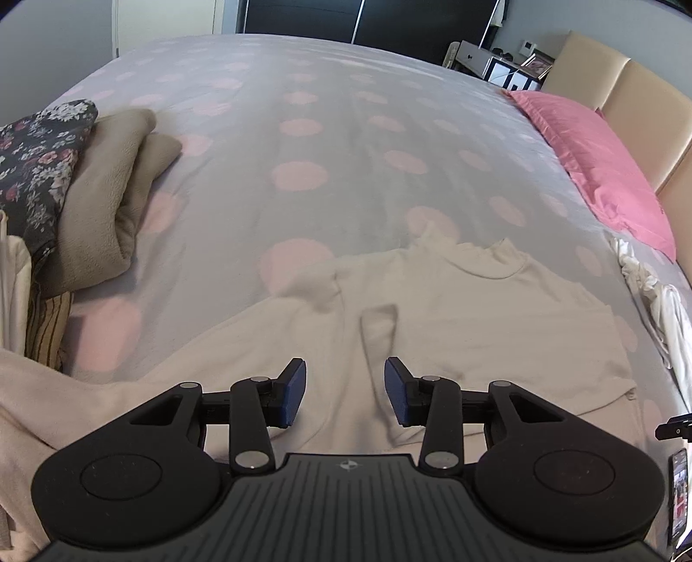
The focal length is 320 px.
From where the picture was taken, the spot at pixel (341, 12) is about one hundred fifty-seven centimetres away.
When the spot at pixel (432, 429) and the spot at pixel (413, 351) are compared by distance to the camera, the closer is the spot at pixel (432, 429).
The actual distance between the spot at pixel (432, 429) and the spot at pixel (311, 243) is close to twenty-seven centimetres.
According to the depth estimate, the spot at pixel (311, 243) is thirty-three centimetres from the camera.
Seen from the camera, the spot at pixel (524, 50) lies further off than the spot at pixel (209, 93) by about ninety-one centimetres.
